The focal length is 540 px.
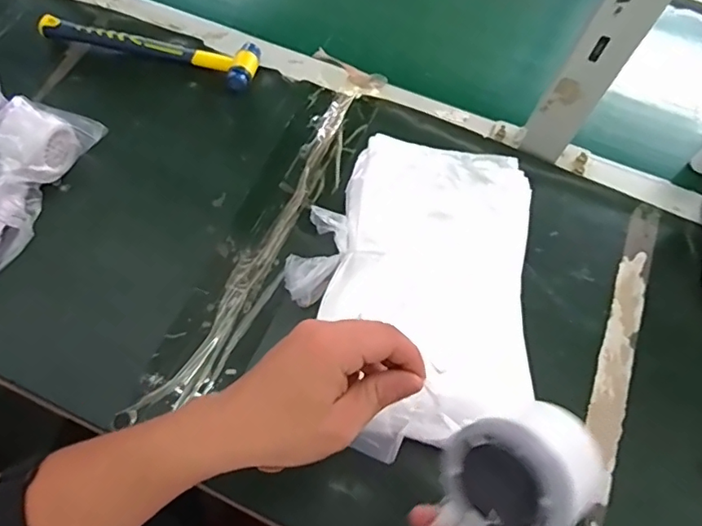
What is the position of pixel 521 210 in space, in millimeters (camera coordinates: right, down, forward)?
(142, -45, 469)

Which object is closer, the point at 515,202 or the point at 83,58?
the point at 515,202

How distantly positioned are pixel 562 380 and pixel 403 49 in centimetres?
42.3

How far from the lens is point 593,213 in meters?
0.545

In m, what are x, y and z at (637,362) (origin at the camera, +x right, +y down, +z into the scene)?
(0.241, 0.085, 0.482)

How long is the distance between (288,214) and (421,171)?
0.131 metres

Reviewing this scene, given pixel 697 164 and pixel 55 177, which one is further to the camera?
pixel 697 164

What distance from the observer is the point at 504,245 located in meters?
0.453

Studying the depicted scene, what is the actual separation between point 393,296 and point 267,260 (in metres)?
0.125

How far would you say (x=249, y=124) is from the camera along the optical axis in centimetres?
55.6

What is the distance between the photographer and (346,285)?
431 millimetres

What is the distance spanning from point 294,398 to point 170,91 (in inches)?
15.85

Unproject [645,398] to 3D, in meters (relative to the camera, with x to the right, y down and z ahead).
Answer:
(0.239, 0.111, 0.466)

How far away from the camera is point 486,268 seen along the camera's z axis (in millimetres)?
444

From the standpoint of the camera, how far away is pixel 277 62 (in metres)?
0.593

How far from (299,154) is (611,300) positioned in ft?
1.055

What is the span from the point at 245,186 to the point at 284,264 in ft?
0.331

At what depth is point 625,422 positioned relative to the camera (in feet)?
1.498

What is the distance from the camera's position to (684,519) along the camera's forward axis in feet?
1.399

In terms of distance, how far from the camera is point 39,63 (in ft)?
1.852

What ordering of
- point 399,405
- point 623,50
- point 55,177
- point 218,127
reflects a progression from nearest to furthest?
point 399,405
point 623,50
point 55,177
point 218,127

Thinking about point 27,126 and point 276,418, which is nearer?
point 276,418

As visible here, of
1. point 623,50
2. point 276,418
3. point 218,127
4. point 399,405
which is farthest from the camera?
point 218,127
